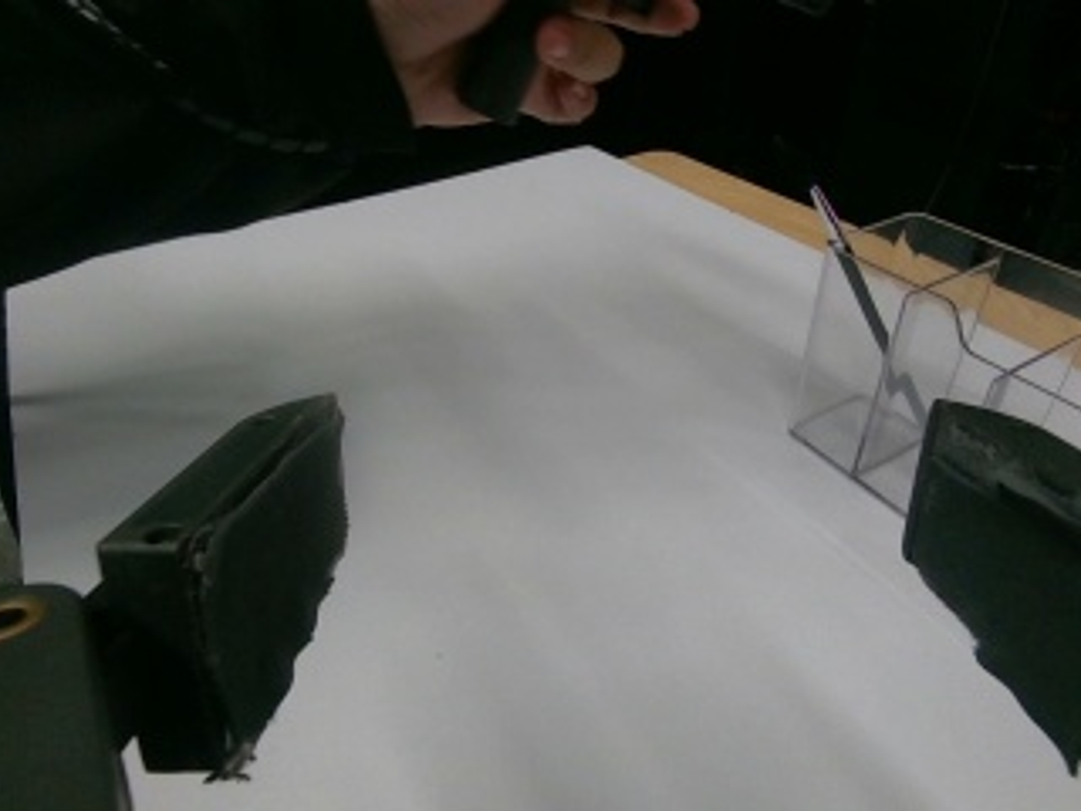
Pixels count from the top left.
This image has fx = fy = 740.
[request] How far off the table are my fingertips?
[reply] 15.8 cm
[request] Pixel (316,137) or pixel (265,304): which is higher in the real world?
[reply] pixel (316,137)
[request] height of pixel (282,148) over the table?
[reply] 14.4 cm
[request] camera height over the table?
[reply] 23.4 cm
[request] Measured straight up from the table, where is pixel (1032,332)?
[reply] 7.5 cm
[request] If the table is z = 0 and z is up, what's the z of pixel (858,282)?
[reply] 9.0 cm
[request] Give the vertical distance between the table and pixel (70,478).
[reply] 0.0 cm
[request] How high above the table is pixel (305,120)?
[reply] 15.5 cm
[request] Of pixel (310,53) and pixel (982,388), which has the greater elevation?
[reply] pixel (310,53)
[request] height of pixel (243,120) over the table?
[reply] 15.6 cm
